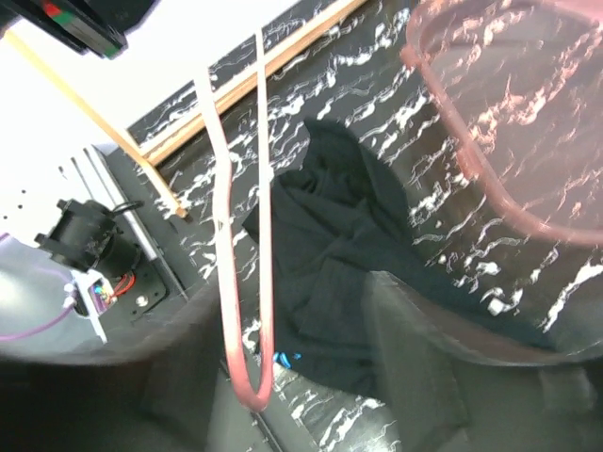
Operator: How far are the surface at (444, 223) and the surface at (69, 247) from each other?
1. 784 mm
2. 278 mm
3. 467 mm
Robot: 3. 467 mm
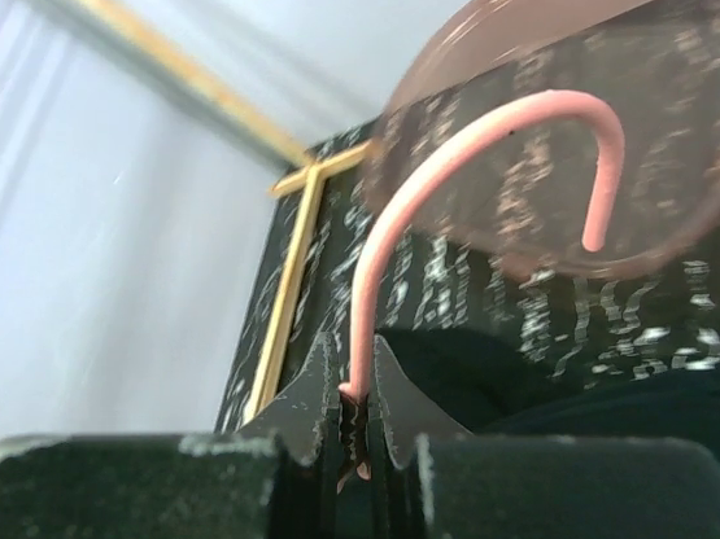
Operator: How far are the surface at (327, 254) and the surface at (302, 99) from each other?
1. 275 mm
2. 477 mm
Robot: 1. 275 mm
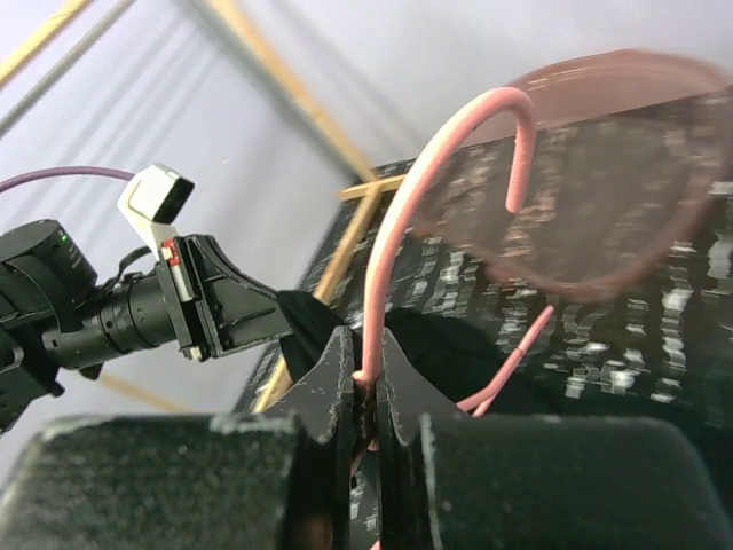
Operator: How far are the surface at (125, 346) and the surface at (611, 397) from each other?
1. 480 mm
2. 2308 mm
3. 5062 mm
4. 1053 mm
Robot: 1. 480 mm
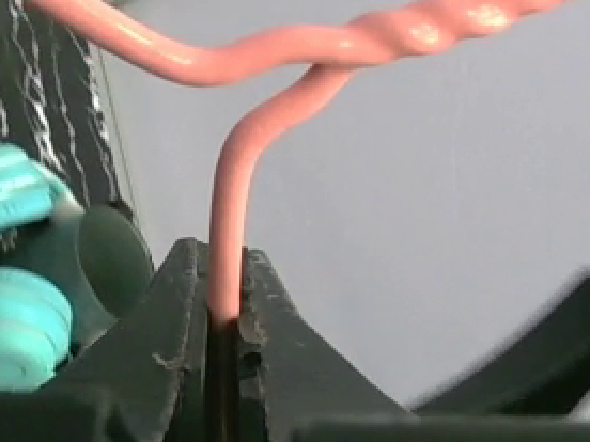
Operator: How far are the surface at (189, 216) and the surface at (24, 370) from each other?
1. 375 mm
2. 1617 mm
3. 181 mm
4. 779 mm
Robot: 1. 375 mm
